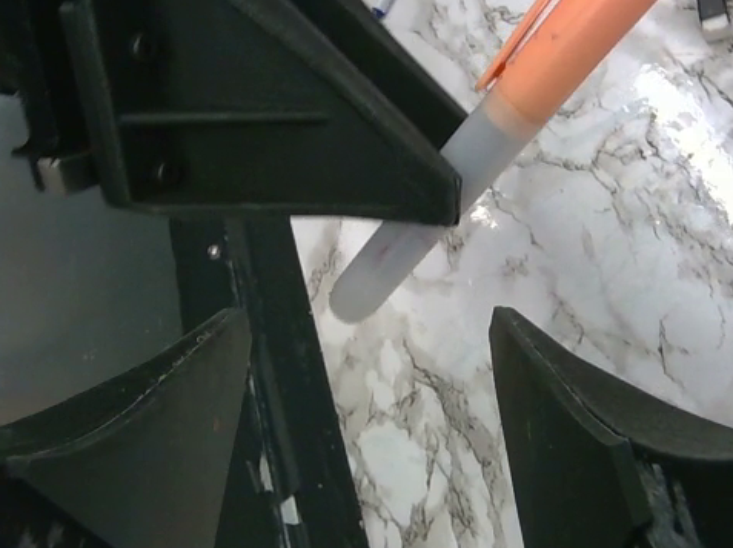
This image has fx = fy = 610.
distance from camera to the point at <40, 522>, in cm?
6.6 cm
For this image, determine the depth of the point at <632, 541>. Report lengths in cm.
6.3 cm
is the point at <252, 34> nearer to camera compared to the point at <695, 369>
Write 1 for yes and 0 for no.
1
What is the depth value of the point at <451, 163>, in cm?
13.5 cm
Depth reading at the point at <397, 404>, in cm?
35.8 cm
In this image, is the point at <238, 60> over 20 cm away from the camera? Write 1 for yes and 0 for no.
0
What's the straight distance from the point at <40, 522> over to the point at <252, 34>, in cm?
10.2 cm
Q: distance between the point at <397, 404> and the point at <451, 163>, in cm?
24.5 cm
